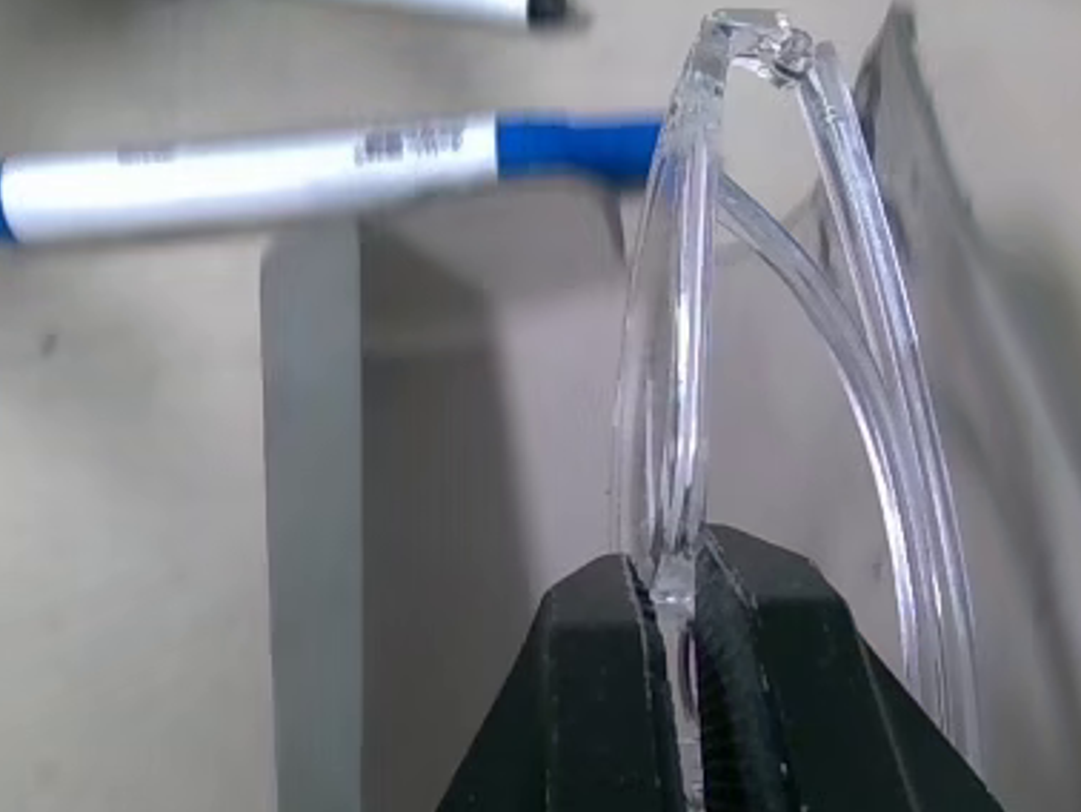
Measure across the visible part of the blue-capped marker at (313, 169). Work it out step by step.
Physical span: about 1.4 cm
Edge pixels: (310, 136), (317, 213)
Apparent span = sqrt((317 - 310)^2 + (213 - 136)^2) = 77 px
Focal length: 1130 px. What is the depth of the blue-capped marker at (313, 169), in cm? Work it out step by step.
Depth = focal length * physical span / apparent span = 1130 * 1.4 / 77 = 20.5 cm
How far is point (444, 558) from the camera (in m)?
0.17
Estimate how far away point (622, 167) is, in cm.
19.3
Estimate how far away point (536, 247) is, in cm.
19.1
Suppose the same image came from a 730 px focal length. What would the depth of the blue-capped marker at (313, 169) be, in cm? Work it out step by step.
Depth = focal length * physical span / apparent span = 730 * 1.4 / 77 = 13.3 cm
